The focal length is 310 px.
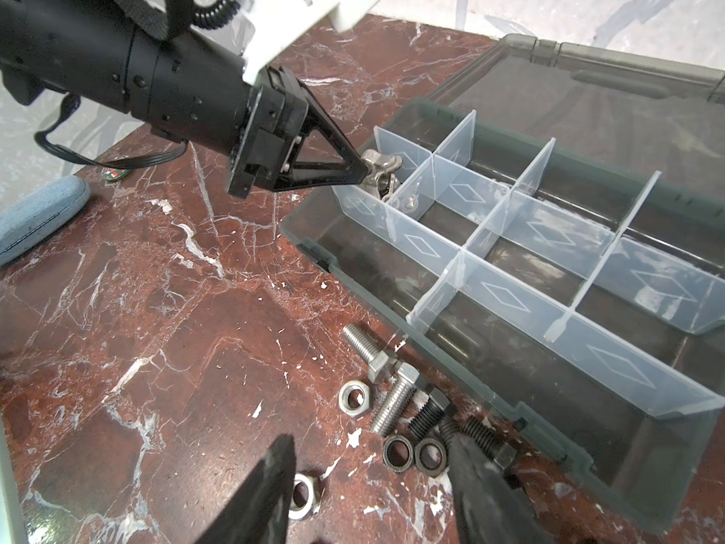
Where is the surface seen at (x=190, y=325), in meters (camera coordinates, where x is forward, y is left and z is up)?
(0.306, 0.168, -0.049)

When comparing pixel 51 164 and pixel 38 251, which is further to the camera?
pixel 51 164

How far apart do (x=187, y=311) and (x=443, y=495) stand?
0.907ft

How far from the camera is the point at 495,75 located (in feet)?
1.250

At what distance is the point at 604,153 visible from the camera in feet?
0.974

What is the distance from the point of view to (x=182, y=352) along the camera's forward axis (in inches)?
11.50

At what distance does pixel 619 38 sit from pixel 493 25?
169 millimetres

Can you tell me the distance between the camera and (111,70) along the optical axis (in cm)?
15.8

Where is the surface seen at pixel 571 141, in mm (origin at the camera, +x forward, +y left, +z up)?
(312, -216, 126)

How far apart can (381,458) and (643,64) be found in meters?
0.457

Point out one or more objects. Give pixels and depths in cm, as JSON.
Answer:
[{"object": "case", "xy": [533, 414], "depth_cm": 16.5}, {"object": "lid", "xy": [604, 118], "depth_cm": 31.7}]

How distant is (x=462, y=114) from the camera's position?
0.981ft

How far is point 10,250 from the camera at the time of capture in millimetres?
406

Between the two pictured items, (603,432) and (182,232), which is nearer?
(603,432)

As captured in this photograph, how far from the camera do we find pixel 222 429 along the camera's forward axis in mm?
248

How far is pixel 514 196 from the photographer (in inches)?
9.02

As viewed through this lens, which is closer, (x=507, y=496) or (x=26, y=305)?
(x=507, y=496)

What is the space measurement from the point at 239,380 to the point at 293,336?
5.6 cm
